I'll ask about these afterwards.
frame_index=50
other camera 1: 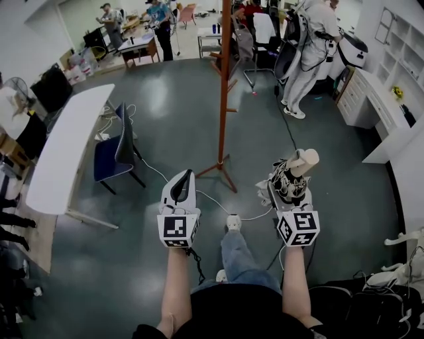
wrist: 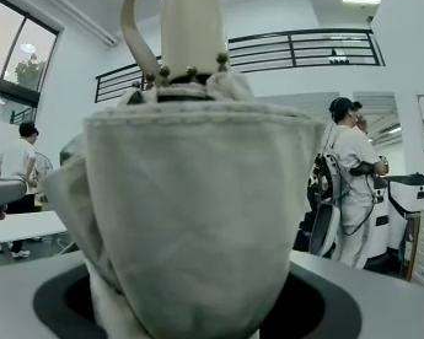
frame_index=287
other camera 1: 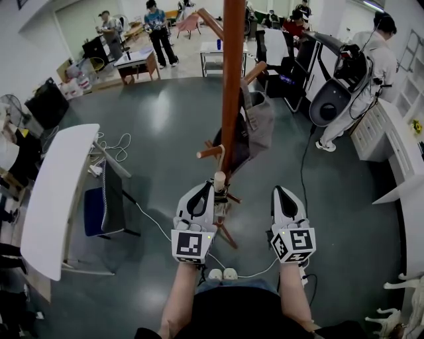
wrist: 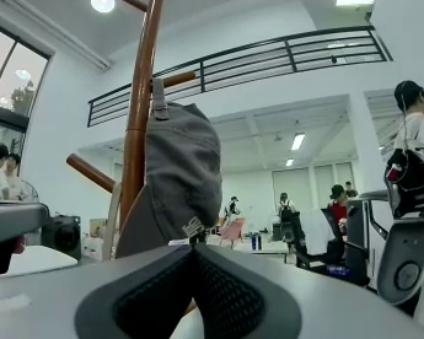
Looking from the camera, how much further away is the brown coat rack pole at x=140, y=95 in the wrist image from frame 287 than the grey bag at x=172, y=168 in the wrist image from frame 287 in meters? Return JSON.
{"estimate_m": 0.07}
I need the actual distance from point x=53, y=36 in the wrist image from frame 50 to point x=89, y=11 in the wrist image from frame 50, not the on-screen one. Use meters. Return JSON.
{"estimate_m": 1.03}
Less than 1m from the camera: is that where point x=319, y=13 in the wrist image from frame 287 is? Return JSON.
{"estimate": false}
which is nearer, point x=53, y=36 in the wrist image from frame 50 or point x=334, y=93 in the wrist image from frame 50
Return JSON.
{"estimate": "point x=334, y=93 in the wrist image from frame 50"}
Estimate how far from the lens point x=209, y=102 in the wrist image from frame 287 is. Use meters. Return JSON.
{"estimate_m": 2.63}
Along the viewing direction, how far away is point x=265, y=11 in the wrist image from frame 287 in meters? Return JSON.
{"estimate_m": 2.83}
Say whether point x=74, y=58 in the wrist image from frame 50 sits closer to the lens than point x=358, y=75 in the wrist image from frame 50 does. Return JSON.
{"estimate": false}
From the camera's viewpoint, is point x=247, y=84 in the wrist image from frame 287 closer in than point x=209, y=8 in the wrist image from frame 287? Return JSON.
{"estimate": true}
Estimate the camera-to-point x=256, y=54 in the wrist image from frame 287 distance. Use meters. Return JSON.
{"estimate_m": 2.66}
